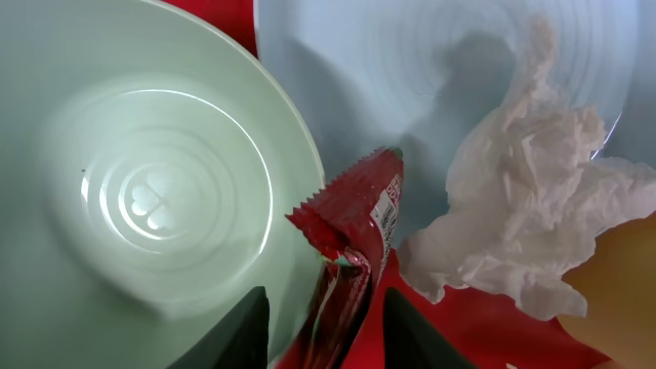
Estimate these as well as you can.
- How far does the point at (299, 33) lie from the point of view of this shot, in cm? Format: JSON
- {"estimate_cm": 12.3}
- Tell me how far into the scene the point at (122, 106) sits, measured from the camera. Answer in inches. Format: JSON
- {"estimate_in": 4.6}
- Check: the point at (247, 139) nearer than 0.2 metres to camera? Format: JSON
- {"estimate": true}
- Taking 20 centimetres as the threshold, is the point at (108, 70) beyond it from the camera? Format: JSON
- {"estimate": false}
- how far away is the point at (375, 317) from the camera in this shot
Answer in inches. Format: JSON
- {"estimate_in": 5.8}
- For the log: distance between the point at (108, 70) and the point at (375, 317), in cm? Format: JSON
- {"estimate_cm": 13.9}
